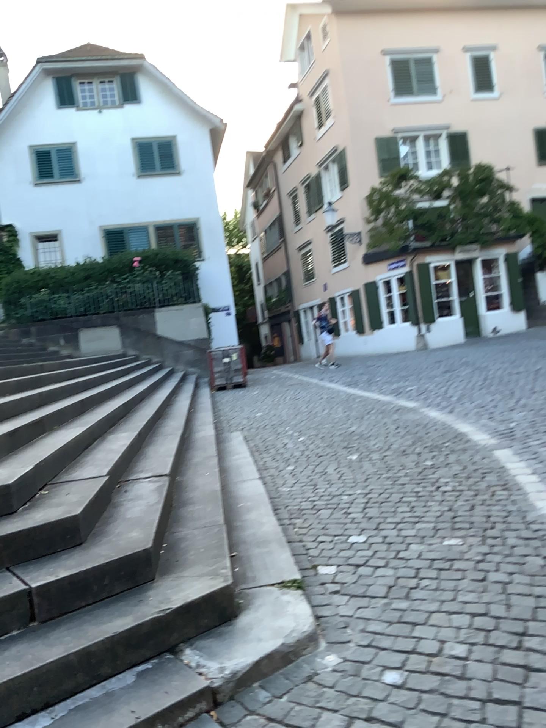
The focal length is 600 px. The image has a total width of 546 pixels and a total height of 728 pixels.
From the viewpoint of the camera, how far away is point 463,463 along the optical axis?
15.3 feet

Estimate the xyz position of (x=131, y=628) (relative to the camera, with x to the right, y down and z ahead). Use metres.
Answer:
(-0.51, 0.99, 2.20)

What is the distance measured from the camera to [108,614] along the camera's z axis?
230 cm

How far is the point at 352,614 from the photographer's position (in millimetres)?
2533

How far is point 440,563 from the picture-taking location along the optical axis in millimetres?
2947

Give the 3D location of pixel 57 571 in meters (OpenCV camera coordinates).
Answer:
(-0.85, 0.85, 2.39)

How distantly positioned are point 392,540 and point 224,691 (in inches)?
59.5

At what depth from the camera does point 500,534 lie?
3234 millimetres

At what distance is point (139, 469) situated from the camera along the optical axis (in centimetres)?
405

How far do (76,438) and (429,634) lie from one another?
9.44 feet

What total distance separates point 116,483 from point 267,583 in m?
1.31

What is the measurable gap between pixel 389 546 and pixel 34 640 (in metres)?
1.83

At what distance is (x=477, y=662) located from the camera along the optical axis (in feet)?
6.94

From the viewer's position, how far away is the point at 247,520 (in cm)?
375

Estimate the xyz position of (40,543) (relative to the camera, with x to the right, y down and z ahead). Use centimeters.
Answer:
(-102, 82, 266)

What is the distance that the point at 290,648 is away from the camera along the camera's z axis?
224cm
